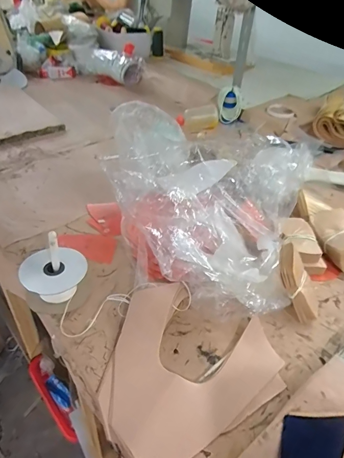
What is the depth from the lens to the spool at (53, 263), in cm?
49.4
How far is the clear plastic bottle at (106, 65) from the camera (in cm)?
132.5
